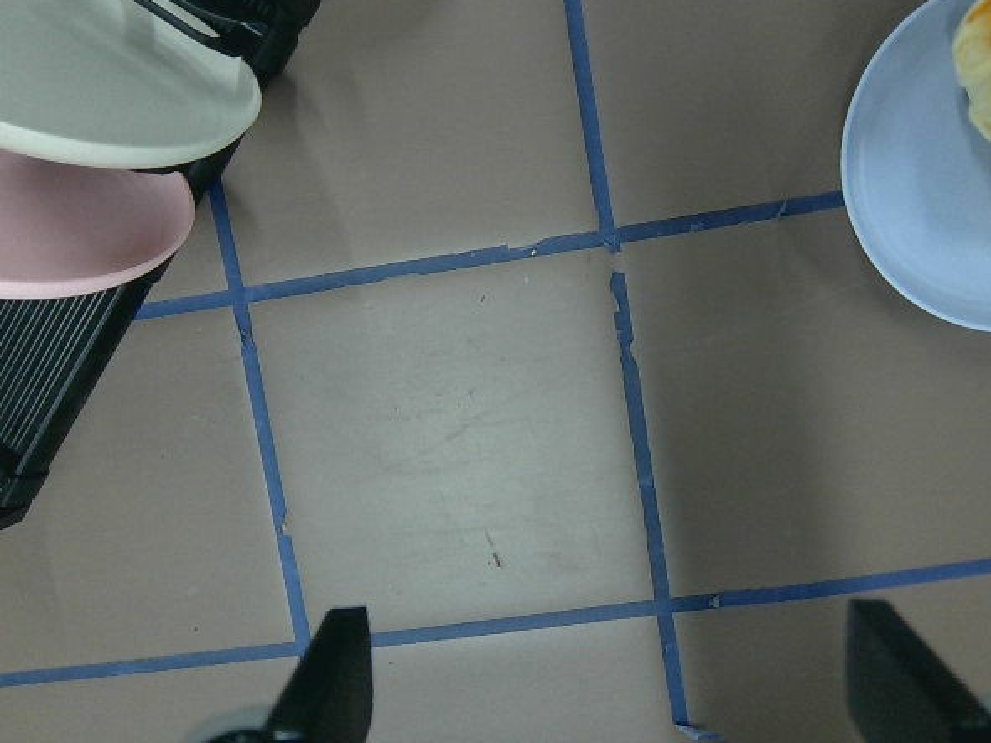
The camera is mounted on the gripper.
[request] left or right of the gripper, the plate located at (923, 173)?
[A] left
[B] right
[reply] B
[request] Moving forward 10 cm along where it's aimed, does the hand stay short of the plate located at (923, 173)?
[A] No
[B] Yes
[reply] B
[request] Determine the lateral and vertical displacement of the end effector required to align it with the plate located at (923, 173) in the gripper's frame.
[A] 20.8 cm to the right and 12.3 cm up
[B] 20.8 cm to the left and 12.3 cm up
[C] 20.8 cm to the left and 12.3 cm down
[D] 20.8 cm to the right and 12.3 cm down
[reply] A
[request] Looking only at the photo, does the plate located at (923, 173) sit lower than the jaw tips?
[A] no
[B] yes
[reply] A
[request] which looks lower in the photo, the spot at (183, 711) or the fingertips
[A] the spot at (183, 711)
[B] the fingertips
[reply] A
